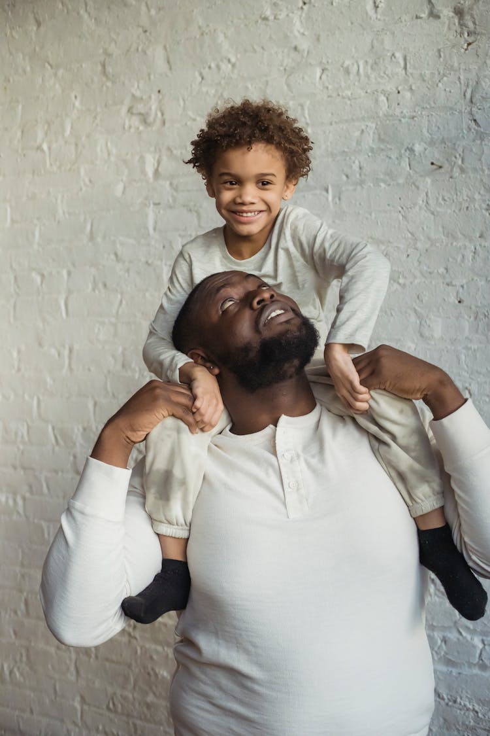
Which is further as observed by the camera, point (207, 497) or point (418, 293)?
point (418, 293)

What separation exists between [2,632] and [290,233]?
7.34 ft

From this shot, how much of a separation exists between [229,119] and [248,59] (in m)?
0.99

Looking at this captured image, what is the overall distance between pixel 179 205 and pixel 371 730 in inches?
74.1

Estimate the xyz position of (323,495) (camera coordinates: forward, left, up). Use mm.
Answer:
(1417, -151, -246)

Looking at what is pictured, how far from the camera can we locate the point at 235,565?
138cm

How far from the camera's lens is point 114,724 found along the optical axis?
9.39ft

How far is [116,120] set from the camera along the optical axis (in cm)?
278

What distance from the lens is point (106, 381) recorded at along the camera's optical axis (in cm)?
278

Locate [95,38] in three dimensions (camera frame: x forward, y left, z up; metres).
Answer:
(2.82, 0.58, 1.27)

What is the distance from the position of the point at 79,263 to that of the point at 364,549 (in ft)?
6.12

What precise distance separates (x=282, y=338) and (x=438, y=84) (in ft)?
4.11

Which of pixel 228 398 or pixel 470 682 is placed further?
pixel 470 682

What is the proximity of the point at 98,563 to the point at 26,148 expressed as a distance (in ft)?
6.95

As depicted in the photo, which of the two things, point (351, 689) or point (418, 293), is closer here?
point (351, 689)

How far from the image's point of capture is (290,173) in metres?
1.77

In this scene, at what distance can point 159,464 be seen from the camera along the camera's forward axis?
147 centimetres

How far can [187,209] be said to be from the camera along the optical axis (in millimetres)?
2645

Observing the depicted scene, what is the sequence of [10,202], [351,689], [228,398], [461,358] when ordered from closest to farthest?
1. [351,689]
2. [228,398]
3. [461,358]
4. [10,202]

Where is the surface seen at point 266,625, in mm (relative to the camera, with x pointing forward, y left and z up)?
(1346, -40, -472)

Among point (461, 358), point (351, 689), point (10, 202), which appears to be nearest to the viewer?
point (351, 689)

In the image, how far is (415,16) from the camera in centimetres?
228

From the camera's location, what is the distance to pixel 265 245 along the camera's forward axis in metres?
1.75
